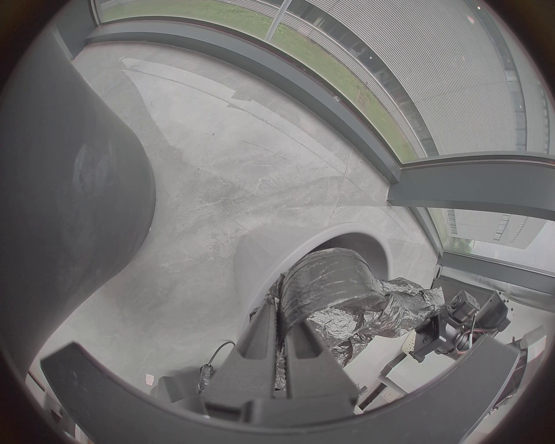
The spot at pixel (304, 165) and the spot at pixel (386, 215) differ in depth, and the closer of them is the spot at pixel (304, 165).
Between the spot at pixel (180, 247) and the spot at pixel (304, 165), the distance is 14 inches.
Going straight from the spot at pixel (166, 300) to the spot at pixel (386, 215) covers 30 inches.
The depth of the spot at pixel (356, 204) is 18 inches.
The estimated depth of the spot at pixel (180, 247) from the camera is 11 inches.
